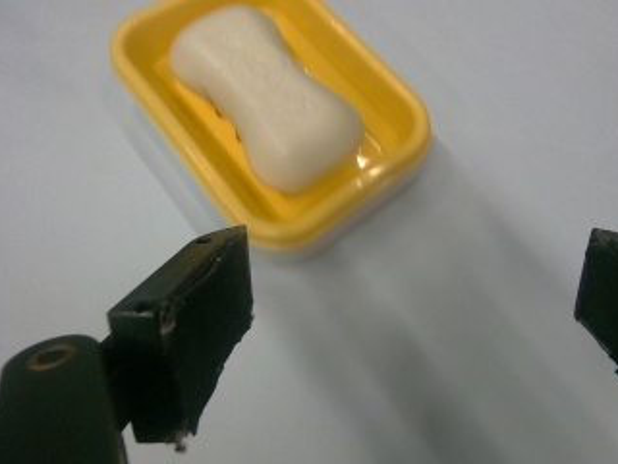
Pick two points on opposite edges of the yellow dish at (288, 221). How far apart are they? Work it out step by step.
Physical size ≈ 9.2 cm
Opposite edges: (183, 162), (351, 35)
Size in pixels = √((351 − 183)² + (162 − 35)²) = 211 px
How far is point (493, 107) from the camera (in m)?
0.23
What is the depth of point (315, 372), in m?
0.17
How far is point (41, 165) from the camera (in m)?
0.19
